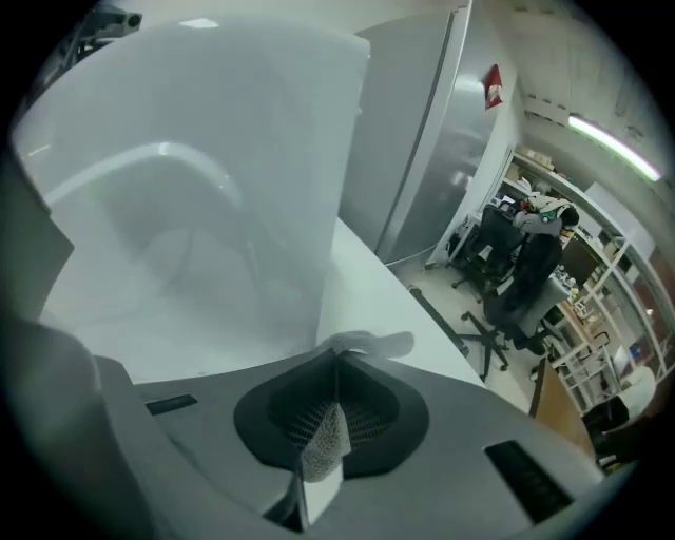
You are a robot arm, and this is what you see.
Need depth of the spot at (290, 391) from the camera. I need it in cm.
Estimated at 9.0cm.
